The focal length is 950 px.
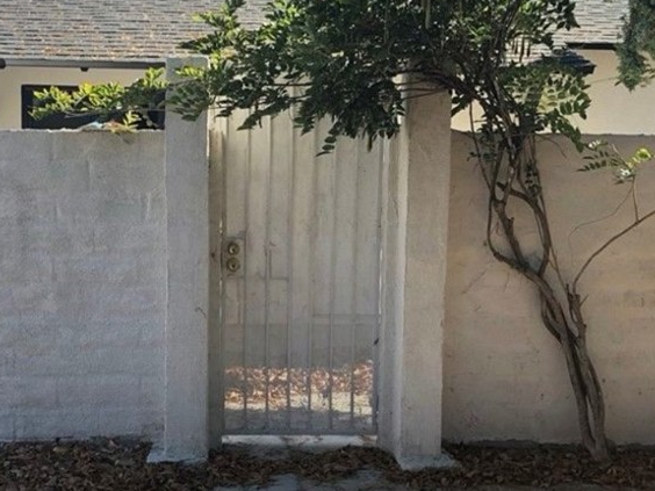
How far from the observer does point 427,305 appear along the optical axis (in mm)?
5226

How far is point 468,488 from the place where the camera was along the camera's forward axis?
4988mm

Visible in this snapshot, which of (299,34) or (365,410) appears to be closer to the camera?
(299,34)

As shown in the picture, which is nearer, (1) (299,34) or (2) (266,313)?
(1) (299,34)

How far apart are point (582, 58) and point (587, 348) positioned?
474 cm

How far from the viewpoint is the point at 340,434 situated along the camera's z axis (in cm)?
568

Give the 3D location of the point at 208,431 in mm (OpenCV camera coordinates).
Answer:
(-683, 1067, 5396)

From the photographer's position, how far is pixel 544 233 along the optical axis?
17.5ft

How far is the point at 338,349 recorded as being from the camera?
18.3 feet

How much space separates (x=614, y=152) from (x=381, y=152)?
129 cm

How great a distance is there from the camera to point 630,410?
5.66m

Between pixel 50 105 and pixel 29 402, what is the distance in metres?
1.70

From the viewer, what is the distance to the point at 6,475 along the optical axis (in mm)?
4897

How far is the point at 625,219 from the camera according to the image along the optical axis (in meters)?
5.58

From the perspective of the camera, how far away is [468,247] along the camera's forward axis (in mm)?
5524

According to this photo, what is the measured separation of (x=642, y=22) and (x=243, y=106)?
94.0 inches

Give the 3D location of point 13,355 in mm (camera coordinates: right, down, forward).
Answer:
(-1801, 632, 5345)

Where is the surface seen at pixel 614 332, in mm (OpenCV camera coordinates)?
(1665, 509, 5617)

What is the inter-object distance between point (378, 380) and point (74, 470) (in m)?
1.80

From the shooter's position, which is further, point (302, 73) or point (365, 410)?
point (365, 410)

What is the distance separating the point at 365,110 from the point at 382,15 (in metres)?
0.50
